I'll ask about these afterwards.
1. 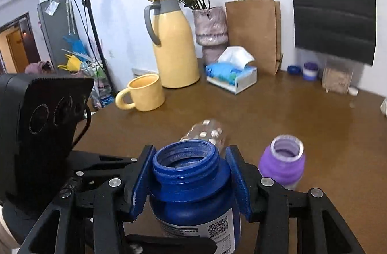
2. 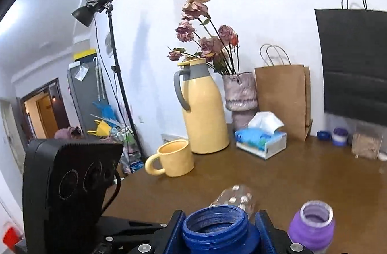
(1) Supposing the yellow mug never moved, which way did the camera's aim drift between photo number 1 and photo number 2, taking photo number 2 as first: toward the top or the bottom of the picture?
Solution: The bottom.
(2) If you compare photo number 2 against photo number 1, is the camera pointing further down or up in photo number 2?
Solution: Up.
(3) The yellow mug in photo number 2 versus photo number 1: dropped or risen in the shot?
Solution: Dropped.
